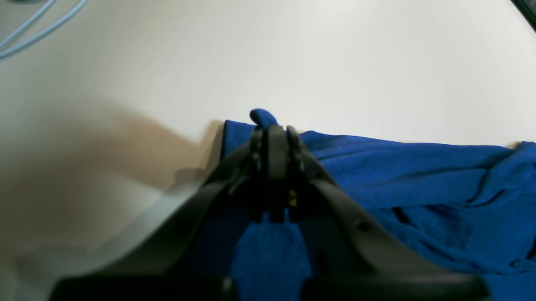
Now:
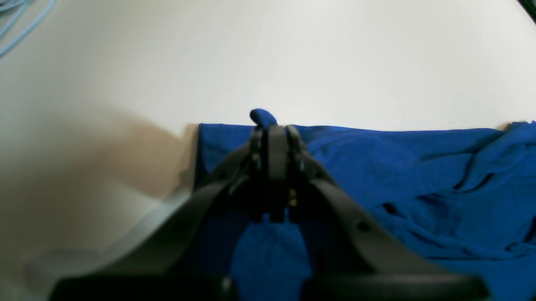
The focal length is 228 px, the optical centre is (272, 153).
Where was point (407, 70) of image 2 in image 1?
[423, 85]
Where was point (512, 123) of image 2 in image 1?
[521, 142]
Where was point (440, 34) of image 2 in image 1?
[455, 52]
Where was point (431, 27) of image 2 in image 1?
[447, 45]
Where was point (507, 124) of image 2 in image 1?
[517, 143]
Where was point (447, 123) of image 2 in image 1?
[459, 138]
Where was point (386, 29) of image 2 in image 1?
[404, 45]
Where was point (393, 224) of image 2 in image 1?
[406, 232]
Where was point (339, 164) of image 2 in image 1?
[356, 170]
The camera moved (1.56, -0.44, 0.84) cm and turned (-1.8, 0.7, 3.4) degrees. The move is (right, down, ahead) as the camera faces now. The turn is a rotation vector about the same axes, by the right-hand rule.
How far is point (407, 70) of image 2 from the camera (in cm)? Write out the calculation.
Same point in image 1: (423, 85)
Lens distortion: small
Corrected for the turn = (423, 85) rotated by (1.8, -0.7, -3.4) degrees = (416, 69)
Parallax in x = 416 - 407 = 9 px, too small to triangulate
Depth by eye ~ 25.2 cm
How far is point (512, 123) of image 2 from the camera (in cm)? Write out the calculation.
Same point in image 1: (521, 142)
Lens distortion: too large to triangulate
Depth by eye ~ 27.9 cm
